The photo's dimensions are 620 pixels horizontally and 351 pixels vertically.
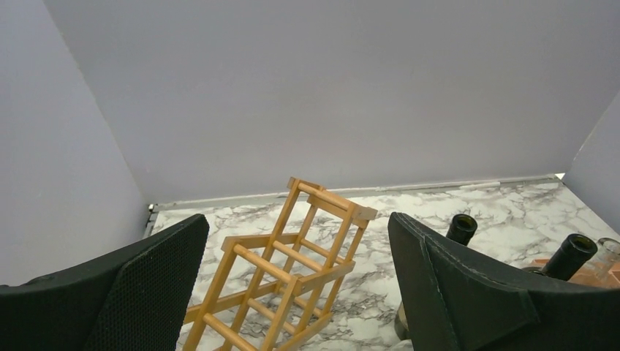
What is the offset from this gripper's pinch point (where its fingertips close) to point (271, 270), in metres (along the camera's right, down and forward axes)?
(-0.045, 0.096, 0.251)

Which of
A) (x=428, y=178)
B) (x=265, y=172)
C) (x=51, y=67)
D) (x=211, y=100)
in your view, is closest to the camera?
(x=51, y=67)

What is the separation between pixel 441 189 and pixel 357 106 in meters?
0.35

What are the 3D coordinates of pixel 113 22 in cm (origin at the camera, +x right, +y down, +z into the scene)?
(-35.2, -27.7, 55.3)

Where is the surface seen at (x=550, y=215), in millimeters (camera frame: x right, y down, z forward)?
(600, 90, 790)

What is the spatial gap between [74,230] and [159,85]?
31.2cm

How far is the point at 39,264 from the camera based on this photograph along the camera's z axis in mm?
470

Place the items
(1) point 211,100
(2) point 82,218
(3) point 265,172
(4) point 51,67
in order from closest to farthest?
(4) point 51,67
(2) point 82,218
(1) point 211,100
(3) point 265,172

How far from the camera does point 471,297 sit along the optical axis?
0.249 ft

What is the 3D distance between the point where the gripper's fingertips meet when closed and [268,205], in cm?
68.0

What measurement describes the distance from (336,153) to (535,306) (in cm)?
74.0

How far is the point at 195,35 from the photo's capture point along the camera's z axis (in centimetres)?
58.1

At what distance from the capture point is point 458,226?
0.38 m

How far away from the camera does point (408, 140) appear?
0.79 metres

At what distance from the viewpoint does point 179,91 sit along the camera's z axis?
0.65 metres

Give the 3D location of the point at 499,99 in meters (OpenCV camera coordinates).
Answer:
(0.441, -0.188, 0.741)

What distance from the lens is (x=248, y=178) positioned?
81.2 cm

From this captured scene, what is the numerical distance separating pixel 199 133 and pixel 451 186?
67.2 centimetres

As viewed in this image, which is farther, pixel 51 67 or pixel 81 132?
pixel 81 132

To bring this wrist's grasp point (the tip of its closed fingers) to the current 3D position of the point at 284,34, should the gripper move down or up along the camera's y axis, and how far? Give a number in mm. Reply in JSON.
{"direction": "up", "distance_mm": 292}

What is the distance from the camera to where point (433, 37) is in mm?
629

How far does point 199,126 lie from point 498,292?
0.71m

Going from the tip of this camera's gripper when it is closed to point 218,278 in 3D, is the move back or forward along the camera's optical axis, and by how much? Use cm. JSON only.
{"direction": "forward", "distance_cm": 28.4}

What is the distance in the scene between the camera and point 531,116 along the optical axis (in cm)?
78.0

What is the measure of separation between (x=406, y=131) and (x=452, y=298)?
0.73 metres

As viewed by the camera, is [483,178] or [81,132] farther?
[483,178]

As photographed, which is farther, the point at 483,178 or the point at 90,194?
the point at 483,178
